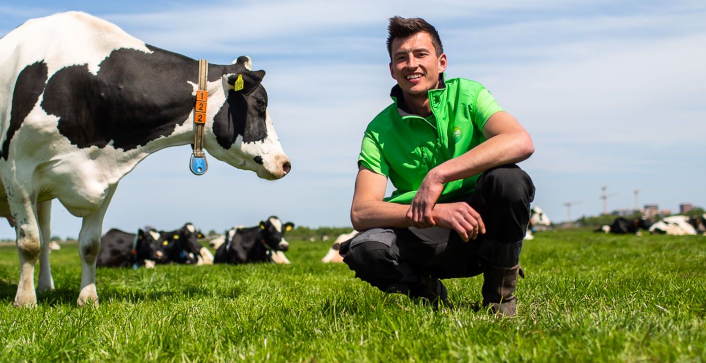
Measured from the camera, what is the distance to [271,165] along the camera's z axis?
642 cm

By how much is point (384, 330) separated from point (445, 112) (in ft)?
4.94

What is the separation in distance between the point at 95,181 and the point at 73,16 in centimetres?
159

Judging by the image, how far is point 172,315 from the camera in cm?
446

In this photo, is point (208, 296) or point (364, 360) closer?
point (364, 360)

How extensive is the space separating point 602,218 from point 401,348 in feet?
174

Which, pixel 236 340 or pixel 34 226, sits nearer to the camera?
pixel 236 340

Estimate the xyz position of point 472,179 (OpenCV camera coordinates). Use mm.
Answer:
(728, -14, 4226)

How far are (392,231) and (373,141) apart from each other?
62cm

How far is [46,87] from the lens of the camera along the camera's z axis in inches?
232

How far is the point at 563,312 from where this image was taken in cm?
383

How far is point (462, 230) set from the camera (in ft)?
12.2

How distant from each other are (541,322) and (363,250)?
1.16 metres

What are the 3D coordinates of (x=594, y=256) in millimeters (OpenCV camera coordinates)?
(3574, 1116, 10287)

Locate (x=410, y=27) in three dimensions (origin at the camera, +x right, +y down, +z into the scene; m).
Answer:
(0.35, -0.94, 4.24)

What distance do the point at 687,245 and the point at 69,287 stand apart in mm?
11641

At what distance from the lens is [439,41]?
441cm

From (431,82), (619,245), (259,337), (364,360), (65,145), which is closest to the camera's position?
(364,360)

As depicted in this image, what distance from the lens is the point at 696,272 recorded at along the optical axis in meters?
6.99

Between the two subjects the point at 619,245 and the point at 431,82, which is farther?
the point at 619,245

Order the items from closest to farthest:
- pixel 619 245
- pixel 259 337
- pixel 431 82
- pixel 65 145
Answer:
pixel 259 337, pixel 431 82, pixel 65 145, pixel 619 245

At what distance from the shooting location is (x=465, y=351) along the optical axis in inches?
112

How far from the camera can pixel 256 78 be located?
6.41 metres
